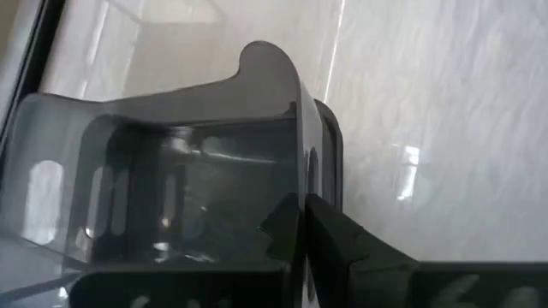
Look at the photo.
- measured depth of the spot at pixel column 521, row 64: 22.4 centimeters.
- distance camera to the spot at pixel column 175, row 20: 34.6 centimeters.
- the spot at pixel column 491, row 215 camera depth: 21.6 centimeters.
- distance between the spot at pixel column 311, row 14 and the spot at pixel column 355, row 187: 18.3 centimeters.
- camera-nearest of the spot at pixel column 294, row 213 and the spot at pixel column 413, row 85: The spot at pixel column 294, row 213.
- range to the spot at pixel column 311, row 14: 28.8 centimeters.
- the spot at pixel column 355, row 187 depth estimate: 25.1 centimeters.
